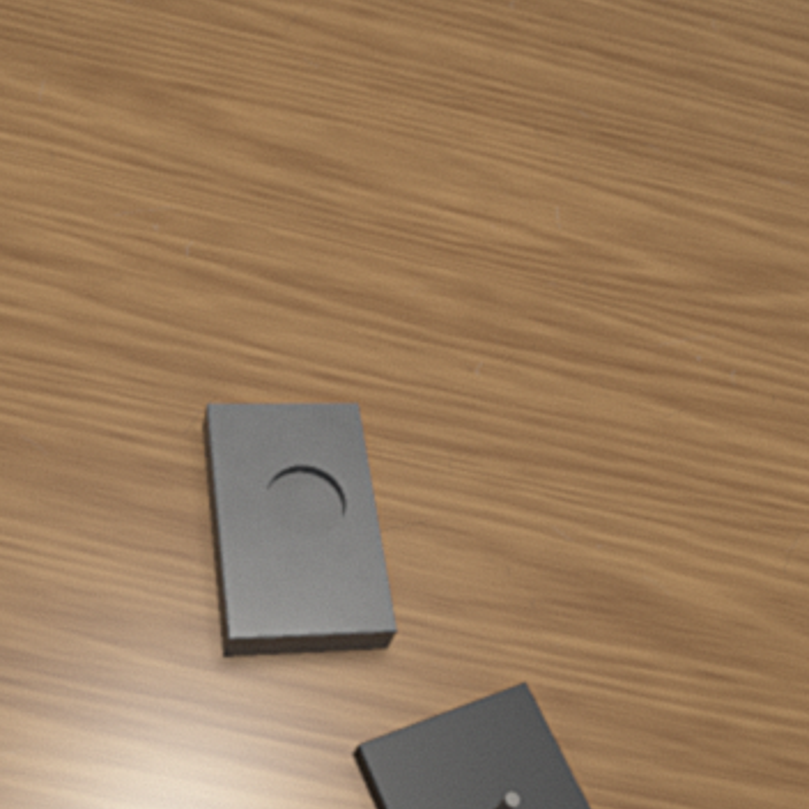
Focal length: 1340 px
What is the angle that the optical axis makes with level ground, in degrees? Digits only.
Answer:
54
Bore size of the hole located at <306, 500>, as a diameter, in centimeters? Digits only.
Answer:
3.0
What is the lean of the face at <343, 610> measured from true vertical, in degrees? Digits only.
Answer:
90
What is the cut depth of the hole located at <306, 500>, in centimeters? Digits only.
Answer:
0.5
